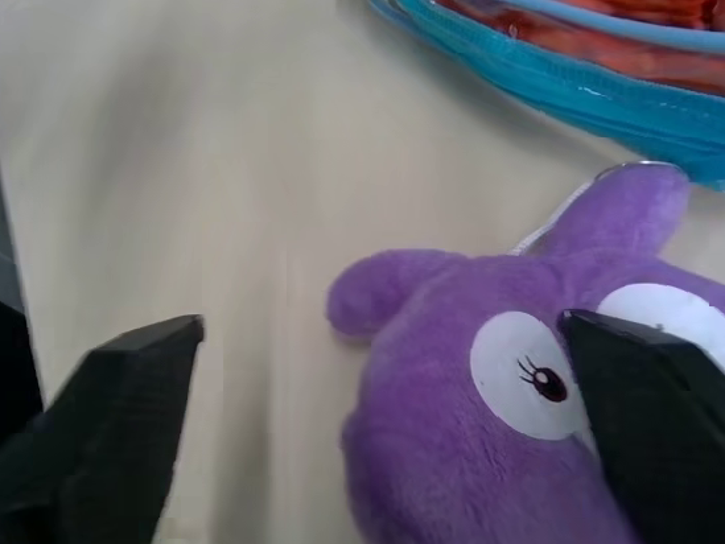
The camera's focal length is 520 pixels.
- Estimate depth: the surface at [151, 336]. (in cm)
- It's roughly 8.5 cm from the lens.
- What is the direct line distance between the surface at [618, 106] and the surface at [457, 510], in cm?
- I get 10.7 cm.
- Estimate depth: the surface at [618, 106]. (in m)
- Depth: 0.133 m.
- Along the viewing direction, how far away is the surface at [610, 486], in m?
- The depth is 0.083 m.
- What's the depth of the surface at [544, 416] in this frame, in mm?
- Around 92 mm.
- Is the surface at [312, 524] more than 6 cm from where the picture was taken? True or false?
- true
